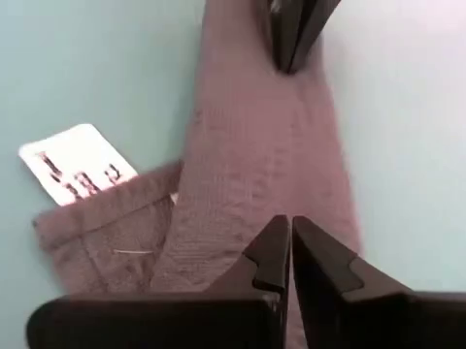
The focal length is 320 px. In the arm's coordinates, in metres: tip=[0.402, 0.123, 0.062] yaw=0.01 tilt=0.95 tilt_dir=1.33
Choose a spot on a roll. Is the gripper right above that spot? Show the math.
Roll: pixel (256, 165)
Going straight down, the gripper lands at: (233, 279)
Error right in the picture ≈ 0.001 m
Error up in the picture ≈ 0.052 m
Picture right, in the arm's axes = (cos(yaw), sin(yaw)) = (cos(0.01), sin(0.01)) = (1.000, 0.010)
Picture up, in the arm's axes = (-sin(yaw), cos(yaw)) = (-0.010, 1.000)
Move = error right * picture right + error up * picture up = 0.001 * (1.000, 0.010) + 0.052 * (-0.010, 1.000) = (0.000, 0.052) m
Target = tip + move = (0.402, 0.123) + (0.000, 0.052) = (0.402, 0.175) m
Distance to move = sqrt(0.000^2 + 0.052^2) = 0.052 m
Lined up (within 0.02 m)? 0.052 >= 0.02, so no
